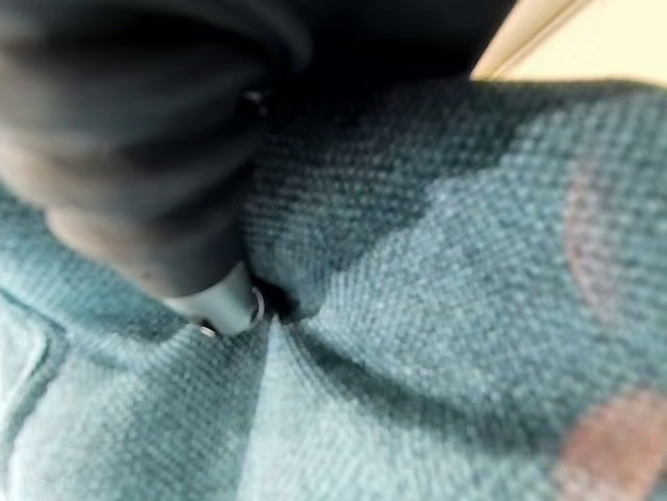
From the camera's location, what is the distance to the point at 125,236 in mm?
61

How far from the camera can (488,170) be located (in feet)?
0.201

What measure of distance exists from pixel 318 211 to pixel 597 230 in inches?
1.96

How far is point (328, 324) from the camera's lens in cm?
8.0

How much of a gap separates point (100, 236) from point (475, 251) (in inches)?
2.78

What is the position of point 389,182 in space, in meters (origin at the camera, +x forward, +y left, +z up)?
(0.068, -0.015, 0.017)

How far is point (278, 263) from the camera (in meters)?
0.081

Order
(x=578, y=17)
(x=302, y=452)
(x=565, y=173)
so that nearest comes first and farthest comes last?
1. (x=565, y=173)
2. (x=302, y=452)
3. (x=578, y=17)

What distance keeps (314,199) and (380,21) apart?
34mm

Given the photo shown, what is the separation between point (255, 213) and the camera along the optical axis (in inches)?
3.08

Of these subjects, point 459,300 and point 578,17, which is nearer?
point 459,300

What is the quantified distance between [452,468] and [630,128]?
0.063 meters

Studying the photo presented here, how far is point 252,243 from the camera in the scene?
8.1 cm

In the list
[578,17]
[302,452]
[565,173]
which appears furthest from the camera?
[578,17]

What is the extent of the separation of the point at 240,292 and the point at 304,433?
0.120ft

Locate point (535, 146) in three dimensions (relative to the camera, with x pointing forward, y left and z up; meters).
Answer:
(0.057, -0.038, 0.021)

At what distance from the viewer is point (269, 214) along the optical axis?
77 mm

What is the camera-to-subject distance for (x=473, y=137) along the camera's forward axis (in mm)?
62

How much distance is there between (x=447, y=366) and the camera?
67 mm

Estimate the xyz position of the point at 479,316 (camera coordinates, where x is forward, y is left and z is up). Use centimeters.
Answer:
(6.3, -3.1, -1.0)

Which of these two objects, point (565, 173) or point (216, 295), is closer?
point (565, 173)
